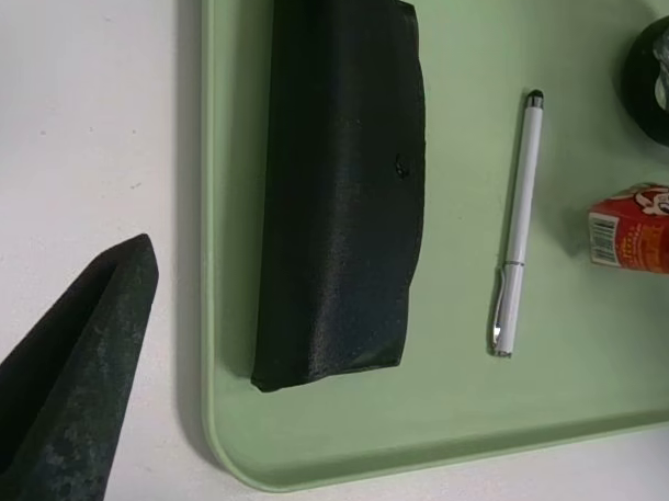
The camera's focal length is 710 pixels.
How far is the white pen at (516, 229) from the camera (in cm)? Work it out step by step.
Actual size ≈ 13.8 cm
Endpoints: (500, 356), (535, 90)
Size in pixels = √((535 − 500)² + (356 − 90)²) = 268 px
Depth = focal length × actual size / size in pixels = 710 × 13.8 / 268 = 36.6 cm
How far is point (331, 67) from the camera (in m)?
0.261
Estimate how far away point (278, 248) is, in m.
0.263
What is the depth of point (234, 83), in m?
0.281
